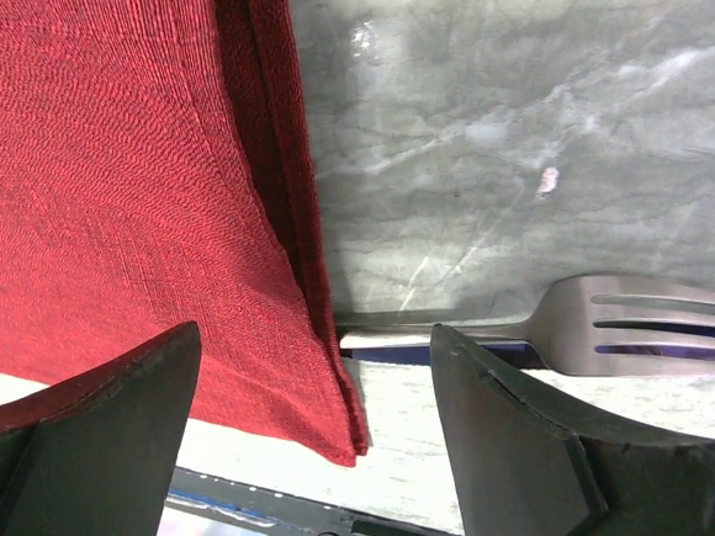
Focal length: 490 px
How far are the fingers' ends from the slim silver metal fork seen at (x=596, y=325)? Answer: 0.079 m
